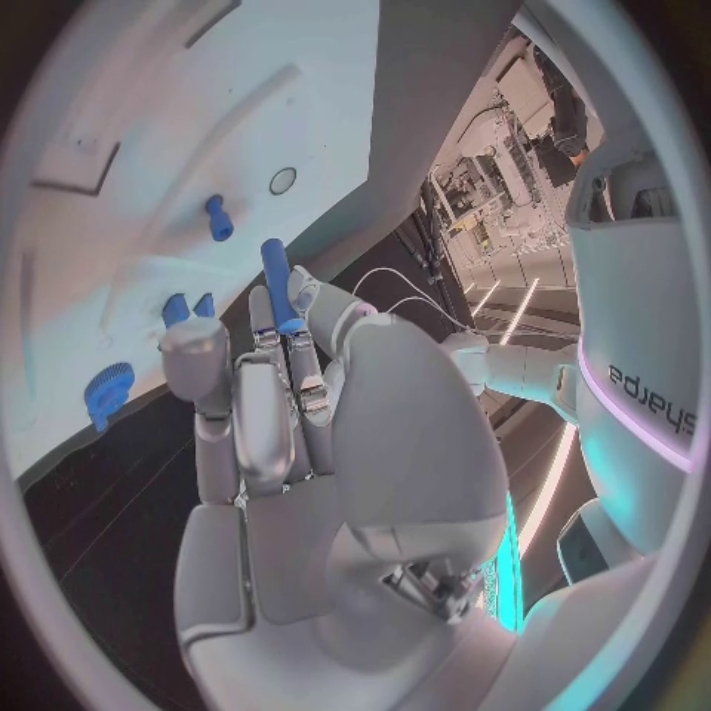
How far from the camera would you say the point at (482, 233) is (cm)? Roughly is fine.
270 cm
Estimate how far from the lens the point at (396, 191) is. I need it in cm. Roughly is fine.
30 cm
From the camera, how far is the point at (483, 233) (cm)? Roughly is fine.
270 cm
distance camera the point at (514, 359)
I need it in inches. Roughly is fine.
13 in
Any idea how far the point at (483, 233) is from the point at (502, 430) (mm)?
2727 mm
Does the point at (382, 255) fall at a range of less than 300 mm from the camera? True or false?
false
